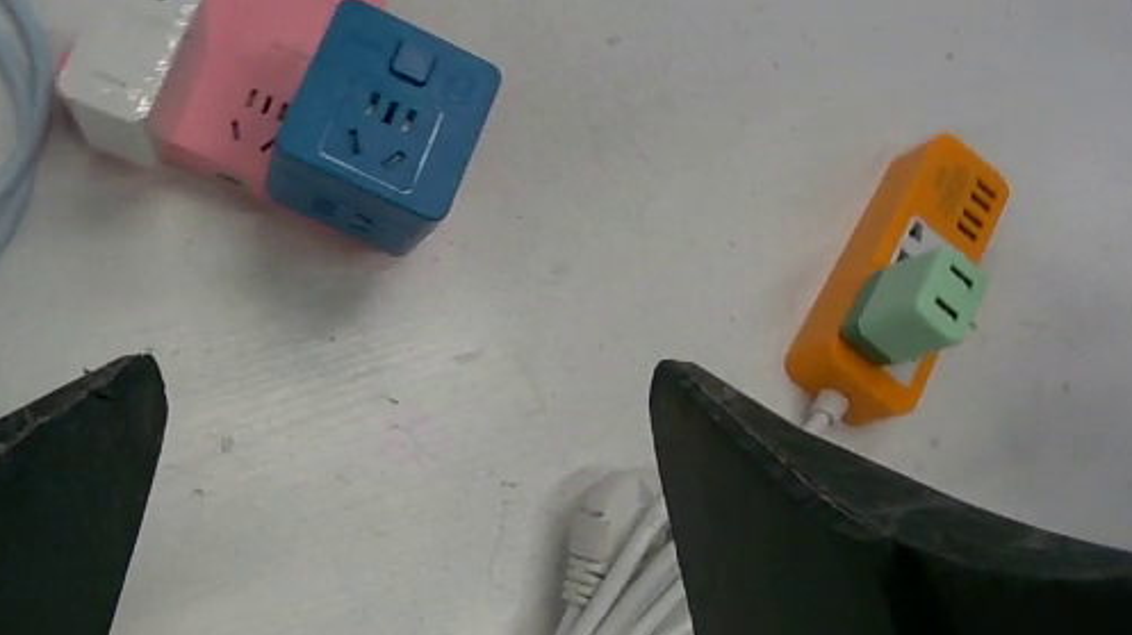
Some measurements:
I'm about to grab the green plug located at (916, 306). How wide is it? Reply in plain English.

The width of the green plug located at (916, 306) is 44 mm.

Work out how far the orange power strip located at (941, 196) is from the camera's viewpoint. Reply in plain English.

The camera depth at the orange power strip located at (941, 196) is 439 mm.

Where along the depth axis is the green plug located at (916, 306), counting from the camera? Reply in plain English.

The distance between the lens and the green plug located at (916, 306) is 353 mm.

